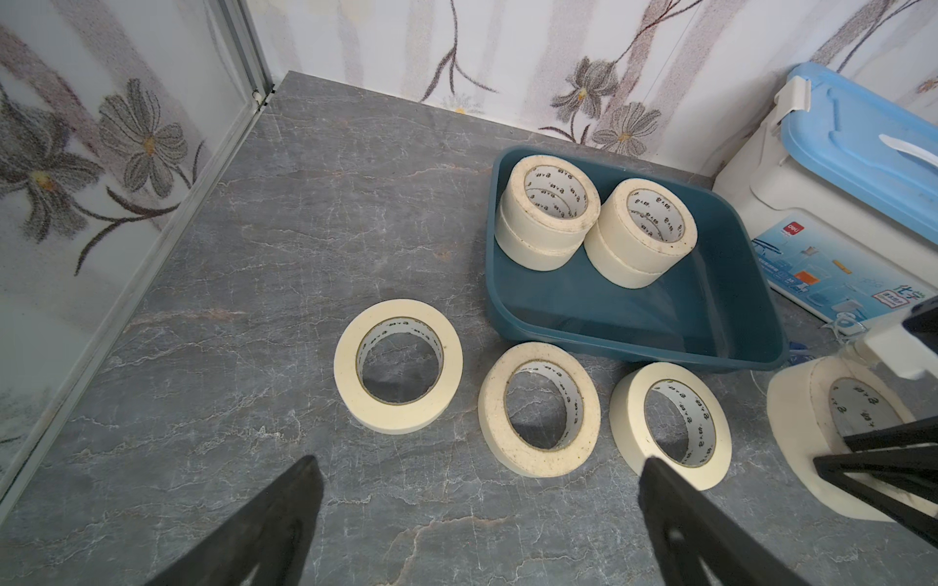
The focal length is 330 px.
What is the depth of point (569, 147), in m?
0.57
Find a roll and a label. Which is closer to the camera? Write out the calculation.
Roll: at (398, 316), depth ~ 32.2 cm
Label: at (835, 279), depth ~ 44.0 cm
Comparison: 32.2 < 44.0
Answer: roll
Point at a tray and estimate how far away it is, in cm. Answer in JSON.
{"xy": [701, 320], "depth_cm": 44.1}
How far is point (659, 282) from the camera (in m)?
0.46
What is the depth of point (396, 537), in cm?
27.2
